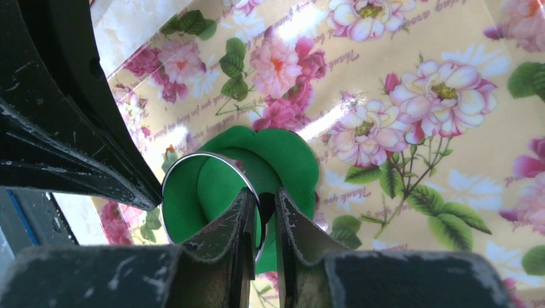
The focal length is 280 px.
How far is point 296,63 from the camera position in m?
0.153

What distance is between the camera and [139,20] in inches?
7.87

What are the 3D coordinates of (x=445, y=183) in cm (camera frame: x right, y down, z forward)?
(8.3, 1.3, 13.3)

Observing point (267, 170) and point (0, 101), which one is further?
point (267, 170)

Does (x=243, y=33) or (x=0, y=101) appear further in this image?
(x=243, y=33)

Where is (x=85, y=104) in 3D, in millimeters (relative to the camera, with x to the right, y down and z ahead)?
(-78, -21, 114)

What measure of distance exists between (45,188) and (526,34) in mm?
230

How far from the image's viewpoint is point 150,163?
0.214 meters

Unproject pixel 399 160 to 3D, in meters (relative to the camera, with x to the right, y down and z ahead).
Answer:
(0.064, 0.002, 0.140)

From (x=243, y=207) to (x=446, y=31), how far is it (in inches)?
4.66

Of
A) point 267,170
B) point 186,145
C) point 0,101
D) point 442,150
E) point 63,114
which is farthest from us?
point 186,145

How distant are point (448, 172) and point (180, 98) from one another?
0.166 meters

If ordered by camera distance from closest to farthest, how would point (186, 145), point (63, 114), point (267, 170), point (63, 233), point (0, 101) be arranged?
point (0, 101)
point (63, 114)
point (267, 170)
point (186, 145)
point (63, 233)

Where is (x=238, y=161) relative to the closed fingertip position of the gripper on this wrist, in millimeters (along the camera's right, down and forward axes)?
(-15, -17, 5)

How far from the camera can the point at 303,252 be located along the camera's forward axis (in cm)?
6.9

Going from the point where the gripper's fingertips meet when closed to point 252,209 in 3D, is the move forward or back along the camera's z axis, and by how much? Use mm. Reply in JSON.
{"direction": "back", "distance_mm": 31}

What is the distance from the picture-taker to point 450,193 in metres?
0.133

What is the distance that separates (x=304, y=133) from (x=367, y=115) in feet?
0.115

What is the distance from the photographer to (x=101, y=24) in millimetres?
217

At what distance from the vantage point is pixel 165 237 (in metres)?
0.221

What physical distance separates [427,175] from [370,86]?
52 mm

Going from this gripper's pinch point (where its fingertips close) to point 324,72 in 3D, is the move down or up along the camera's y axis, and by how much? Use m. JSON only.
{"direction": "up", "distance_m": 0.065}

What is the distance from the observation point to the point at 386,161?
14.2cm

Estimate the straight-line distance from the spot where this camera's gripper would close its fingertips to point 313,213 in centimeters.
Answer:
3.4

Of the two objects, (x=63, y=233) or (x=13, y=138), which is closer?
(x=13, y=138)

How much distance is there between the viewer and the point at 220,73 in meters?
0.174

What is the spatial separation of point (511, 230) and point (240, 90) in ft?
0.510
